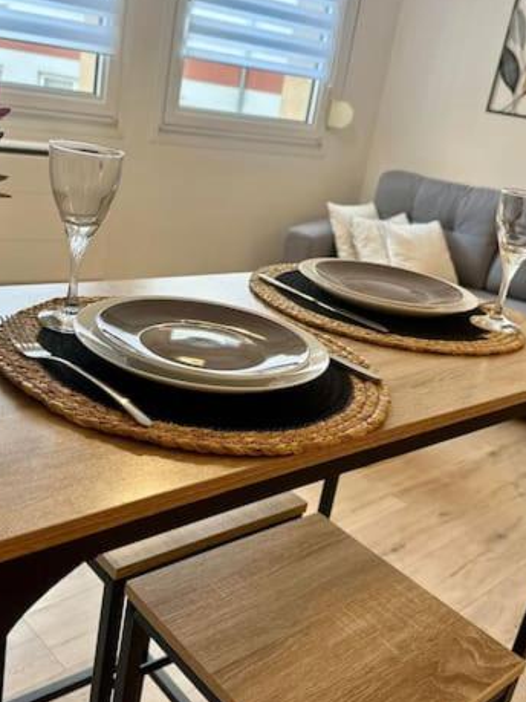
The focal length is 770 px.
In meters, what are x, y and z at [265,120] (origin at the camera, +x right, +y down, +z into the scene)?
(0.01, -1.12, 3.74)

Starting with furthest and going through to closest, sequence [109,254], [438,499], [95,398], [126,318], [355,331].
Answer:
[109,254]
[438,499]
[355,331]
[126,318]
[95,398]

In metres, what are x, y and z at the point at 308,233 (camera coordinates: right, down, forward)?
(0.21, -0.55, 3.59)

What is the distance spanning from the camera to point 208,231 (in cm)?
371

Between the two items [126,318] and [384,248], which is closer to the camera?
[126,318]

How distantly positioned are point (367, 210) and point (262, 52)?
0.90 metres

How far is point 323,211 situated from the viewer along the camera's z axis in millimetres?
4233

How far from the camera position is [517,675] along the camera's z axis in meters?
1.07

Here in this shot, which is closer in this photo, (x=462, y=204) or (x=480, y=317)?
(x=480, y=317)

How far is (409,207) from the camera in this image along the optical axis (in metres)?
3.91

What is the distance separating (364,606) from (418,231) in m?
2.68

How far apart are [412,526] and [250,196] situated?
1.98 meters

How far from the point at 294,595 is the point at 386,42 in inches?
145

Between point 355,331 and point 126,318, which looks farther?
point 355,331

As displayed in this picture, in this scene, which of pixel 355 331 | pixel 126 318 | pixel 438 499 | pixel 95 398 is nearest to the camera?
pixel 95 398

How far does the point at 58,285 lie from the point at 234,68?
107 inches

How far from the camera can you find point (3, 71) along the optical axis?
9.38 ft

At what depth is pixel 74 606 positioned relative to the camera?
1.81 m

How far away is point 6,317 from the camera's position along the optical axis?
100cm

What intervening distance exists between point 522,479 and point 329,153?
2.06 meters

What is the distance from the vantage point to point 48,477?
0.67 meters

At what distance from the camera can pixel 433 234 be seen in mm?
3579

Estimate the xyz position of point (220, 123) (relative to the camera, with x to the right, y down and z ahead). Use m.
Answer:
(-0.19, -1.05, 3.52)
